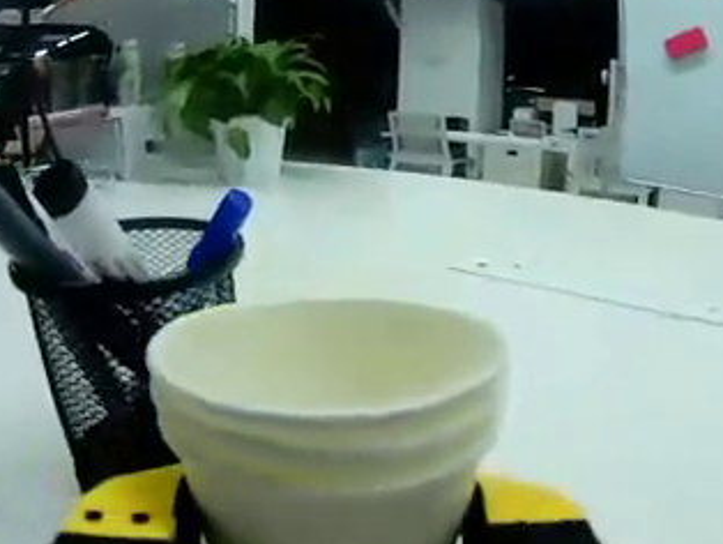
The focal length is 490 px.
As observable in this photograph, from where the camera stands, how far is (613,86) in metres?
1.014

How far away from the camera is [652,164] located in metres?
1.004

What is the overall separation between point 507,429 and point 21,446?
23.8 centimetres

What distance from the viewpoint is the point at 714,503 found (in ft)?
0.505

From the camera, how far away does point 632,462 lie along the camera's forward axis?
0.192 metres

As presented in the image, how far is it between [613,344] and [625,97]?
957 millimetres

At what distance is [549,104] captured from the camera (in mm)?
5134

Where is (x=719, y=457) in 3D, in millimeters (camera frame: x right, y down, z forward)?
(181, 96, 183)

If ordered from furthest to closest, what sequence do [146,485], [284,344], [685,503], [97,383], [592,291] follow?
[592,291] → [685,503] → [97,383] → [284,344] → [146,485]

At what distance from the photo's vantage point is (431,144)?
325.8 cm

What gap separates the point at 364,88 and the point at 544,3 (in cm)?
245.1

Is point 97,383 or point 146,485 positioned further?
point 97,383

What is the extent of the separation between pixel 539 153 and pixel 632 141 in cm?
194.4

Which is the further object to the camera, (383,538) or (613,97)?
(613,97)

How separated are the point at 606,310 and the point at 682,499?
224 millimetres

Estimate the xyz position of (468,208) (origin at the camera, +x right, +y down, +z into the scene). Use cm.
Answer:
(17.1, -10.0, 75.6)

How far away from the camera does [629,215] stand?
0.765 m

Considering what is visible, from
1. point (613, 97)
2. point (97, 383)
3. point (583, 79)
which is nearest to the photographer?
point (97, 383)

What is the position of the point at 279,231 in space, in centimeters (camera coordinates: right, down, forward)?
(-10.1, -5.0, 59.2)

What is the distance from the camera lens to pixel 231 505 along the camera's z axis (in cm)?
7.0

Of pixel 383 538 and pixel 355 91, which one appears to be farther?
pixel 355 91

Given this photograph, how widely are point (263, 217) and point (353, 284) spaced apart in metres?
0.280

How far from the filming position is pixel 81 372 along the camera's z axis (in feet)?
0.437
